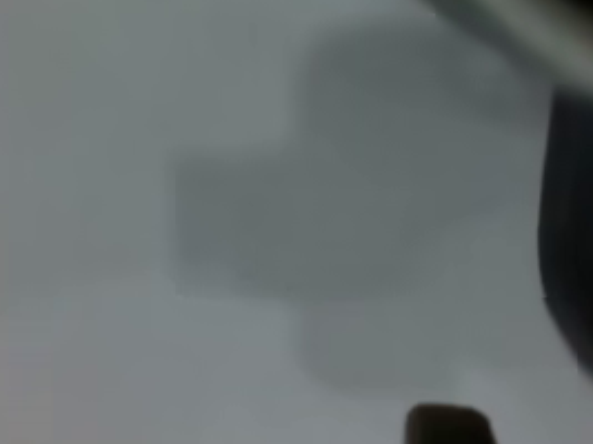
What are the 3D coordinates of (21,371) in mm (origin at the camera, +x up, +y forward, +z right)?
(-24, 218, -44)

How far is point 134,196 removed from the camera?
0.684 feet

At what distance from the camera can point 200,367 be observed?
217 millimetres

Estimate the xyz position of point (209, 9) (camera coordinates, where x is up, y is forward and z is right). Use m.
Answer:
(0.032, 0.199, -0.013)

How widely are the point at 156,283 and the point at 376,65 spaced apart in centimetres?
4.9

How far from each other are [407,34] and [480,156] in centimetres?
2.2

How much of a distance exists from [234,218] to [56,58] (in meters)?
0.037

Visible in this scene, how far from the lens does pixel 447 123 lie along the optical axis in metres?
0.203

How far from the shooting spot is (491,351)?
0.703ft

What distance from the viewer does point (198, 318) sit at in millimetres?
214

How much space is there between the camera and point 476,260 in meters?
0.210

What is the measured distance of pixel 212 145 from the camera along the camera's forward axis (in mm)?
206

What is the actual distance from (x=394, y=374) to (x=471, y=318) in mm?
15

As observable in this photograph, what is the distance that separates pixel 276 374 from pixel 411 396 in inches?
0.86

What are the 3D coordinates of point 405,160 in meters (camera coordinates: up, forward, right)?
(0.009, 0.205, 0.017)

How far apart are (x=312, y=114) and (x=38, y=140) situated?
1.66 inches

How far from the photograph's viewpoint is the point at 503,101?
0.202 m

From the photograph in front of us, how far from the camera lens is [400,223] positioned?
20.8 cm
